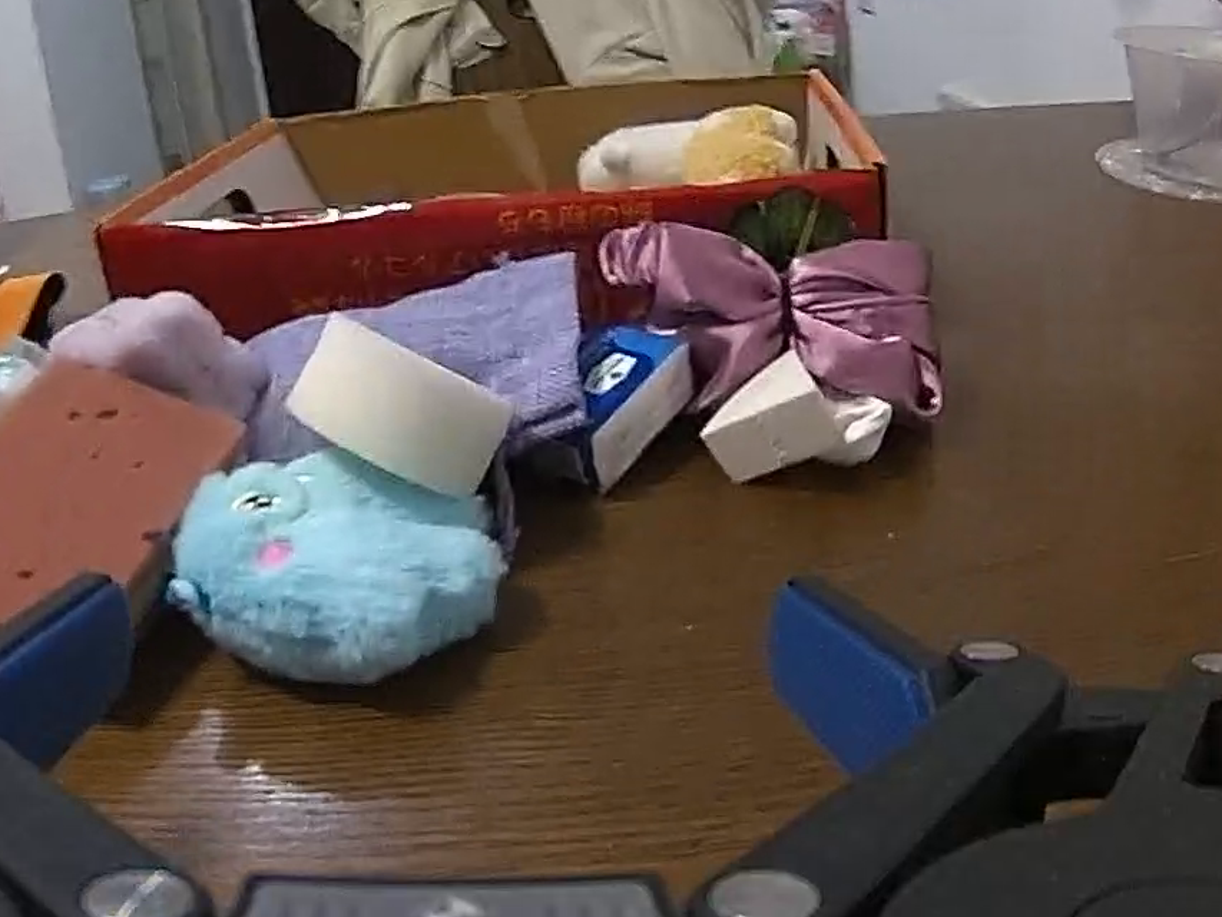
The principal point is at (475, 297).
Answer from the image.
pos of the light blue plush toy relative to cam, x forward, y right, z down, in m
0.256, -0.029, 0.055

With axes x forward, y right, z down, give the vector in m that goes from the camera to the pink-brown sponge.
0.285, -0.111, 0.044

Assuming the axes x forward, y right, z down, what is the location of the shiny purple bow in m relative to the camera?
0.338, 0.111, -0.010

